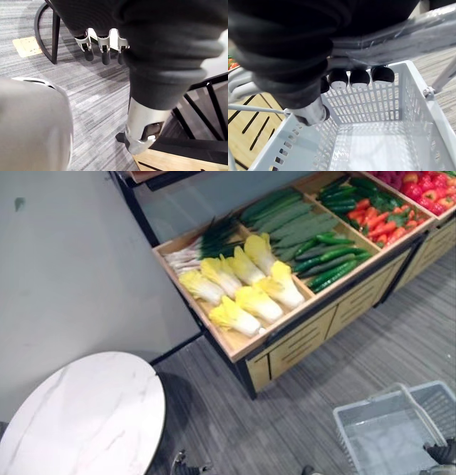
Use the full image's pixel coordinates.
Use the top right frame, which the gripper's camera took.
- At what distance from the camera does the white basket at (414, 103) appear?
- 8 inches.
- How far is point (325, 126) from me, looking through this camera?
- 14 inches.
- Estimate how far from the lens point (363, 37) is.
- 3 inches.
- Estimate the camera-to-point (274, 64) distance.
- 2 inches.
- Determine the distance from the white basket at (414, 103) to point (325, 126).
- 10 inches.
